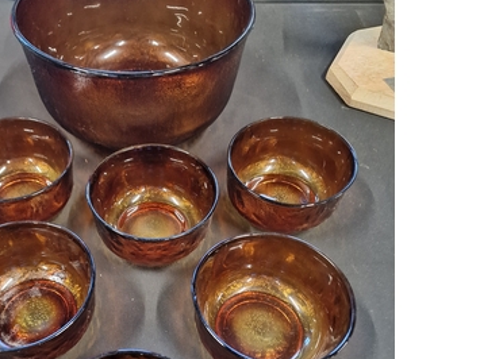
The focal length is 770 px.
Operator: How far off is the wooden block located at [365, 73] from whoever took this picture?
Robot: 28 inches or so.
